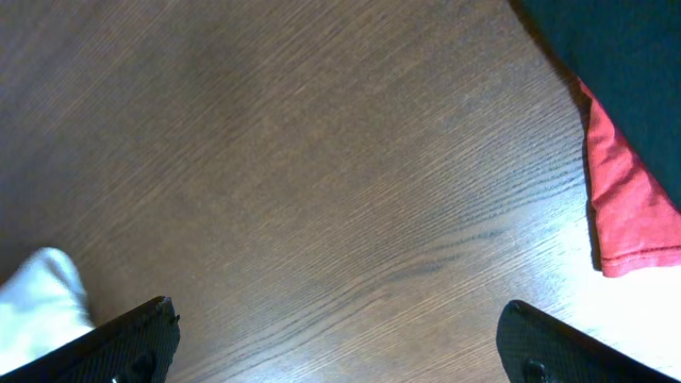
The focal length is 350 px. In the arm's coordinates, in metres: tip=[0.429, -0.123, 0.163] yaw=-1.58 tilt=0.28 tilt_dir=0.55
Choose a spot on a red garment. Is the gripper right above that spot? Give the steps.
Red garment: at (636, 214)
Where the gripper would land: (373, 194)
Error right in the picture ≈ 0.174 m
Error up in the picture ≈ -0.006 m
Picture right, in the arm's axes = (cos(yaw), sin(yaw)) = (cos(-1.58), sin(-1.58)) = (-0.009, -1.000)
Picture up, in the arm's axes = (-sin(yaw), cos(yaw)) = (1.000, -0.009)
Move = error right × picture right + error up × picture up = 0.174 × (-0.009, -1.000) + (-0.006) × (1.000, -0.009) = (-0.008, -0.174) m
Target = tip + move = (0.429, -0.123) + (-0.008, -0.174) = (0.421, -0.297) m
Length of the move = √((-0.008)² + (-0.174)²) = 0.174 m
Lined up (within 0.02 m)? 0.174 ≥ 0.02, so no
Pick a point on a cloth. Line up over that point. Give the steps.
Cloth: at (613, 38)
Where the gripper would land: (373, 194)
Error right in the picture ≈ 0.140 m
Error up in the picture ≈ 0.102 m
Picture right, in the arm's axes = (cos(yaw), sin(yaw)) = (cos(-1.58), sin(-1.58)) = (-0.009, -1.000)
Picture up, in the arm's axes = (-sin(yaw), cos(yaw)) = (1.000, -0.009)
Move = error right × picture right + error up × picture up = 0.140 × (-0.009, -1.000) + 0.102 × (1.000, -0.009) = (0.101, -0.141) m
Target = tip + move = (0.429, -0.123) + (0.101, -0.141) = (0.530, -0.264) m
Length of the move = √(0.101² + (-0.141)²) = 0.173 m
Lined up to begin with (within 0.02 m)? 0.173 ≥ 0.02, so no
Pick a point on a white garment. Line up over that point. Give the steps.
White garment: at (44, 297)
Where the gripper would land: (373, 194)
Error right in the picture ≈ -0.311 m
Error up in the picture ≈ -0.112 m
Picture right, in the arm's axes = (cos(yaw), sin(yaw)) = (cos(-1.58), sin(-1.58)) = (-0.009, -1.000)
Picture up, in the arm's axes = (-sin(yaw), cos(yaw)) = (1.000, -0.009)
Move = error right × picture right + error up × picture up = -0.311 × (-0.009, -1.000) + (-0.112) × (1.000, -0.009) = (-0.109, 0.312) m
Target = tip + move = (0.429, -0.123) + (-0.109, 0.312) = (0.320, 0.189) m
Length of the move = √((-0.109)² + 0.312²) = 0.330 m
Lined up to begin with (within 0.02 m)? 0.330 ≥ 0.02, so no
